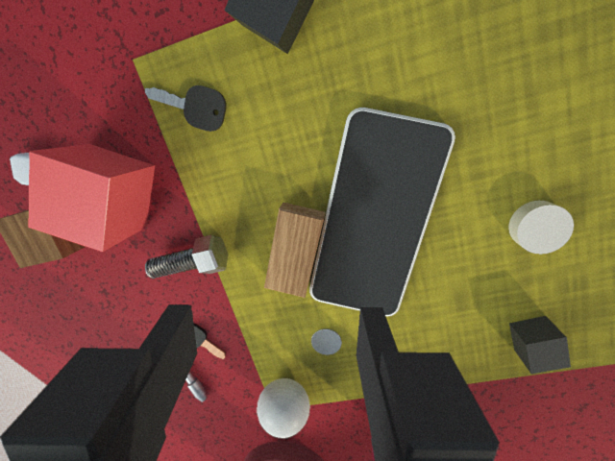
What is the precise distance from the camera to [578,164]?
21.1 centimetres

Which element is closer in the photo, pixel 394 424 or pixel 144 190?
pixel 394 424

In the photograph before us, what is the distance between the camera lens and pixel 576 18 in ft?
0.614

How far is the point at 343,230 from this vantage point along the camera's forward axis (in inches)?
9.20

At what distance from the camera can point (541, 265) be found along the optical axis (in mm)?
235

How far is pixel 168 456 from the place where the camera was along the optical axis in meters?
0.343

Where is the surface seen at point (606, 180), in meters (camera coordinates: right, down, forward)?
(0.189, -0.032, 0.212)

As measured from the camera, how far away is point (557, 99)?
201 millimetres

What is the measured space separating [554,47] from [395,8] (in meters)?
0.094

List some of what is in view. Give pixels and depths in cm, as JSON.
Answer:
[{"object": "ball", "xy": [283, 407], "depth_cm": 25.6}, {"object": "block", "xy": [293, 249], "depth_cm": 23.2}, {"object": "bolt", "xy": [201, 256], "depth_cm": 23.4}, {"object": "key", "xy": [195, 106], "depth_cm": 22.2}, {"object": "phone", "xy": [379, 207], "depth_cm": 22.6}, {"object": "coin", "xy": [326, 341], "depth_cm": 27.3}]

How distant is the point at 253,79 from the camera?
8.50 inches

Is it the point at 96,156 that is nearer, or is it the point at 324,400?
the point at 96,156

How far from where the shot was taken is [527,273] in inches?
9.36

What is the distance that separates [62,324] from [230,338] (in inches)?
6.06

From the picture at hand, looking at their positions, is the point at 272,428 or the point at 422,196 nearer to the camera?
the point at 422,196

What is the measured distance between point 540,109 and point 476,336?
16.4 cm

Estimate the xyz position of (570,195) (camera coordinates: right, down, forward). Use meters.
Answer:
(0.170, -0.023, 0.218)

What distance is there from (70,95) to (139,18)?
7.4 centimetres
